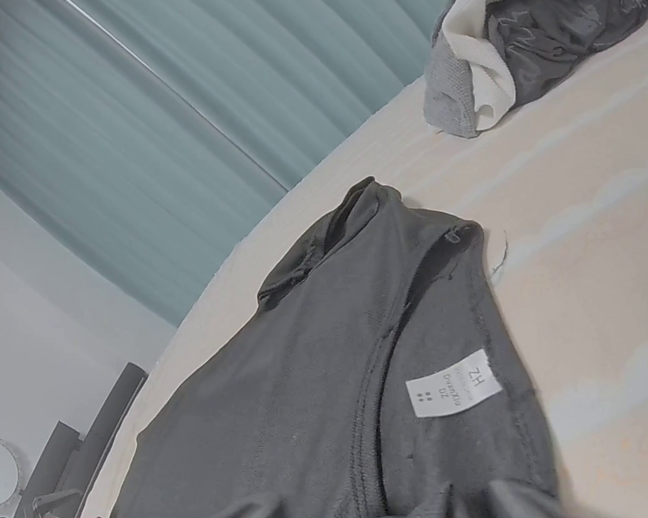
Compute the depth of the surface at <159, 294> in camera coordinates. Around 2418 mm.
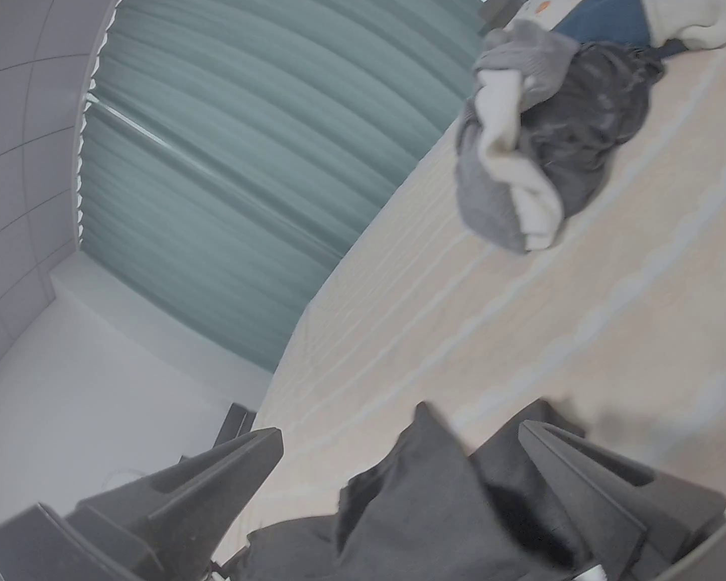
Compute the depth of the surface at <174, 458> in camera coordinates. Around 1698 mm.
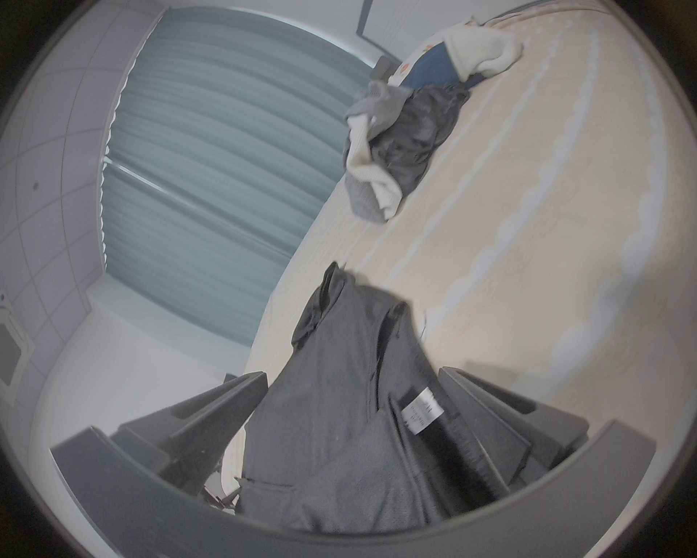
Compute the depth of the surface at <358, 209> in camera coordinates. Around 318 mm.
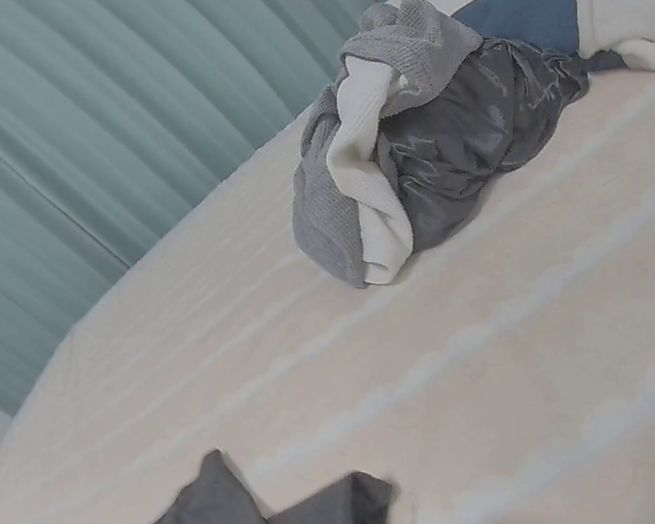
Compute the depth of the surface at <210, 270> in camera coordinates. Around 562 mm.
